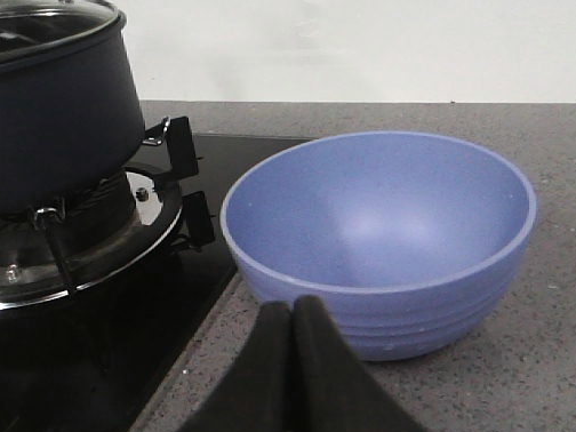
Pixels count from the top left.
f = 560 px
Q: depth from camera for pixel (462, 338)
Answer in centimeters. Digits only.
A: 28.4
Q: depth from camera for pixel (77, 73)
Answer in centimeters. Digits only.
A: 30.7
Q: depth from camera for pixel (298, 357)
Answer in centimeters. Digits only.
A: 9.1
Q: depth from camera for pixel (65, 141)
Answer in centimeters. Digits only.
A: 31.5
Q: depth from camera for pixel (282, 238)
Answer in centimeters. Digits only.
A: 33.0
